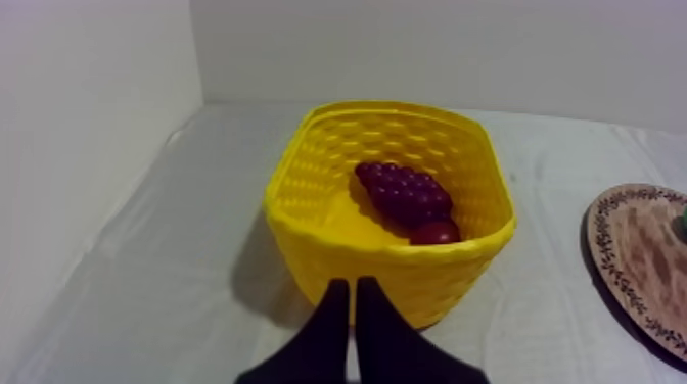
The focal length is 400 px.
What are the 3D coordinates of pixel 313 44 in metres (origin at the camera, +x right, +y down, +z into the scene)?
(-0.049, -0.252, 0.623)

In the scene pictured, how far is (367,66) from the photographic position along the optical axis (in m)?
0.631

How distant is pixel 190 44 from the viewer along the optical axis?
0.622 metres

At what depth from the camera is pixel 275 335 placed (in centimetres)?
31.1

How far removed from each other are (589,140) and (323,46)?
0.464 meters

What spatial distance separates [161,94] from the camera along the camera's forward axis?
0.552 metres

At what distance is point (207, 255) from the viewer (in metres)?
0.391

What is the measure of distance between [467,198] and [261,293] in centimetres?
21.4

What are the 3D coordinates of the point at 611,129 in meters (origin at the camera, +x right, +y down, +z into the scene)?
(0.475, -0.118, 0.574)

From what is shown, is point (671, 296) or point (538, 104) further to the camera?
point (538, 104)

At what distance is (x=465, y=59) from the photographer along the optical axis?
0.599 metres

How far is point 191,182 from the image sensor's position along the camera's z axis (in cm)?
50.2

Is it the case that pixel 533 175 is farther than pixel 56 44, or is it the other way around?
pixel 533 175

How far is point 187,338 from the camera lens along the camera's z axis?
1.010 ft

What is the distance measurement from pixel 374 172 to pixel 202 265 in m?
0.206

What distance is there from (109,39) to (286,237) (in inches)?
14.81

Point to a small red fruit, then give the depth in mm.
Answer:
(433, 233), 344 mm
